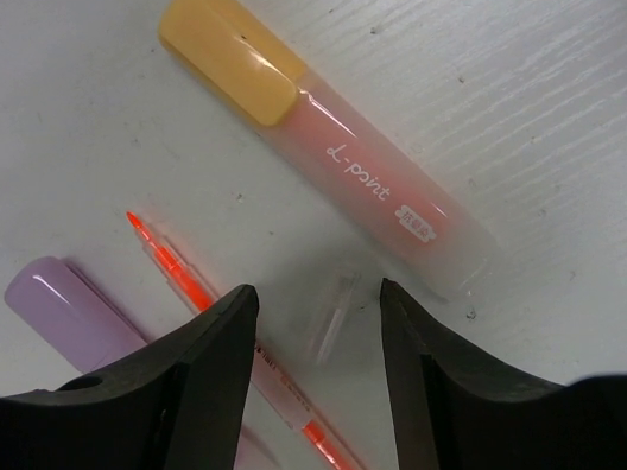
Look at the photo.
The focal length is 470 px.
**Question:** Please tell me the depth of the spot at pixel 417,389 as seen from the camera. A rough figure will do.
**Answer:** About 8 cm

**Question:** Please tell me the depth of the spot at pixel 268,105 as seen from the camera. A rough figure will do.
**Answer:** About 13 cm

**Question:** Please tell me the depth of the spot at pixel 494,131 as seen from the camera. A rough figure will do.
**Answer:** About 13 cm

**Question:** Please tell me the depth of the spot at pixel 422,217 as seen from the camera. A rough figure will do.
**Answer:** About 13 cm

**Question:** Please tell me the depth of the spot at pixel 331,411 as seen from the camera. A rough figure will do.
**Answer:** About 17 cm

**Question:** Please tell me the depth of the spot at pixel 37,110 as seen from the camera. A rough figure will do.
**Answer:** About 16 cm

